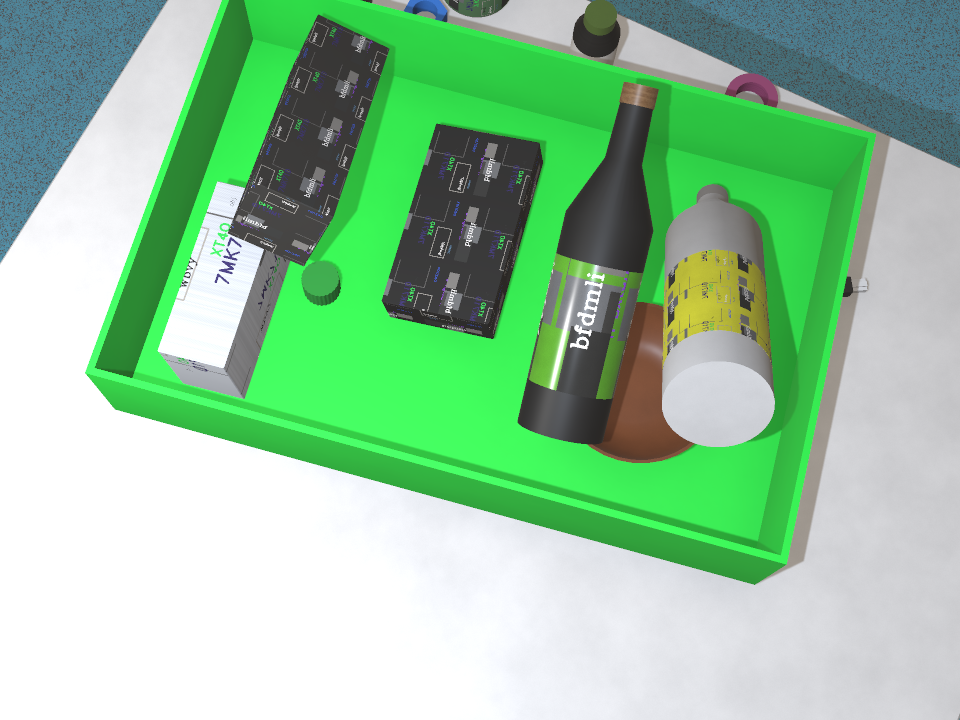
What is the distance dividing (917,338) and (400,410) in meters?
0.492

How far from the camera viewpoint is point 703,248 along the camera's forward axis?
123.5cm

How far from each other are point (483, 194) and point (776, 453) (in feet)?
1.179

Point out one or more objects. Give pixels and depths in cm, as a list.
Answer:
- bottle (593, 287): 118.9 cm

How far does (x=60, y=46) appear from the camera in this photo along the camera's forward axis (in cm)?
238.5

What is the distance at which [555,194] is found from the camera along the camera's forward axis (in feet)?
4.551

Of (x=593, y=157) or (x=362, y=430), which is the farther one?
(x=593, y=157)

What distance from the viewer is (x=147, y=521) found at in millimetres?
1286

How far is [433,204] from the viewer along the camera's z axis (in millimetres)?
1333

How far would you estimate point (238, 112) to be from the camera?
140.1 cm

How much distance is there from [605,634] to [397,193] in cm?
45.8

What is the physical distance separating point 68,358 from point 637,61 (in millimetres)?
622

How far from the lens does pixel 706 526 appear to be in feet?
4.261

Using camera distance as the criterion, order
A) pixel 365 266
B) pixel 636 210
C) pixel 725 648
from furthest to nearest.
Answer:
pixel 365 266, pixel 725 648, pixel 636 210

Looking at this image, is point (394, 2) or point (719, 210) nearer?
point (719, 210)

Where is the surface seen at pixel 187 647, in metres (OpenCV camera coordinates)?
(-0.255, 0.251, 1.256)

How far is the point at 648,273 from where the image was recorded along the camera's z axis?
136.7 cm

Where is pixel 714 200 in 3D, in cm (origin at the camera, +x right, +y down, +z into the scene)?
(21.3, -14.5, 130.7)
